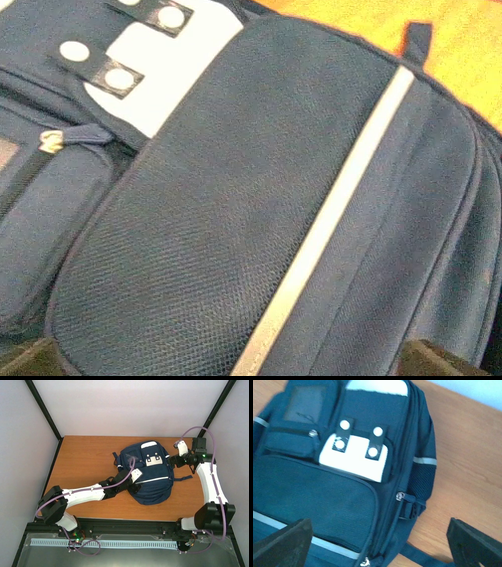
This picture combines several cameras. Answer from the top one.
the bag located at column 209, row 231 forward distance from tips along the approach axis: 9.5 centimeters
